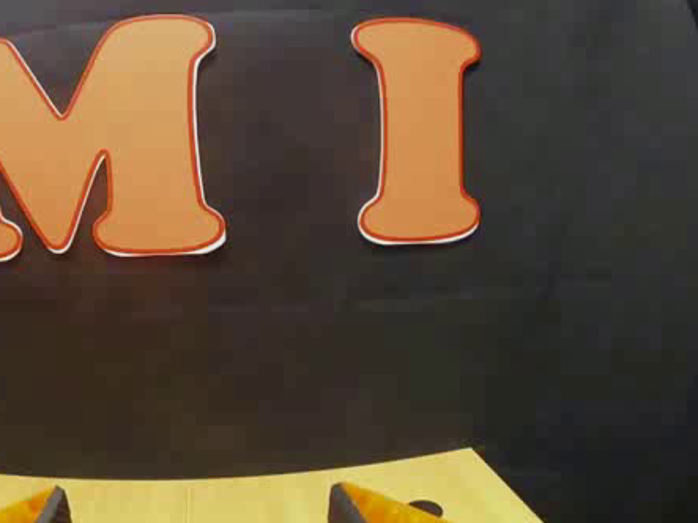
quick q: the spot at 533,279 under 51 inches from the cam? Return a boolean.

true

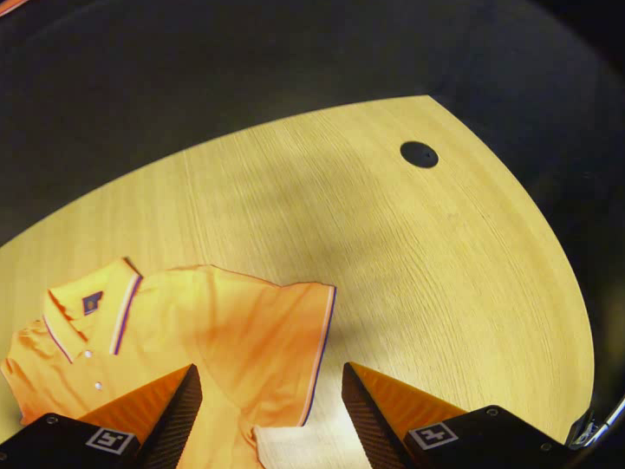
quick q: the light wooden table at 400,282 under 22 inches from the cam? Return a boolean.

true

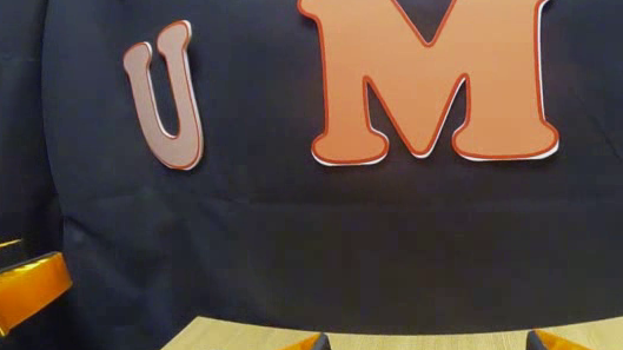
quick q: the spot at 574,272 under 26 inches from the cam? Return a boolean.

true

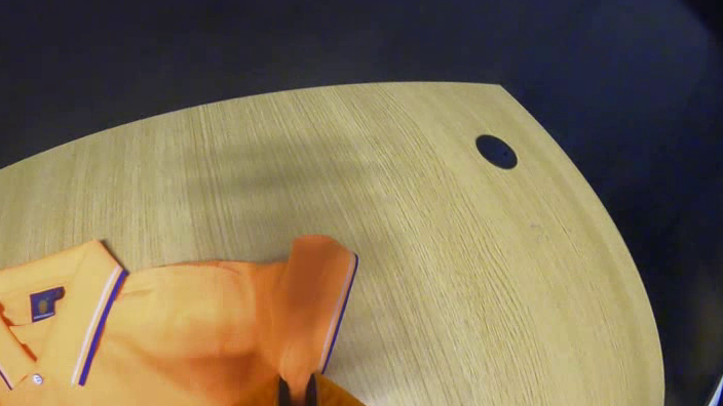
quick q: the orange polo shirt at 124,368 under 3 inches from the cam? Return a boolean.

false

